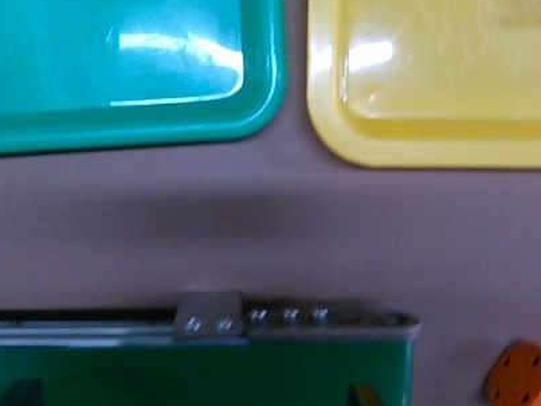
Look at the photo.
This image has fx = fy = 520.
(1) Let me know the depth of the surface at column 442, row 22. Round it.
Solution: Estimated at 11 in.
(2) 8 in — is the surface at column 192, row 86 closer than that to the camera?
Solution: No
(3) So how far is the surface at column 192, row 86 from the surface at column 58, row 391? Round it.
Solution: Somewhere around 7 in.
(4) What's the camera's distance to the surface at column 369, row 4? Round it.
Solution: About 11 in from the camera.
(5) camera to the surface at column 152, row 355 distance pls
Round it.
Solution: Looks like 9 in.
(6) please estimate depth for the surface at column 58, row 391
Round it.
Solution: Around 9 in.
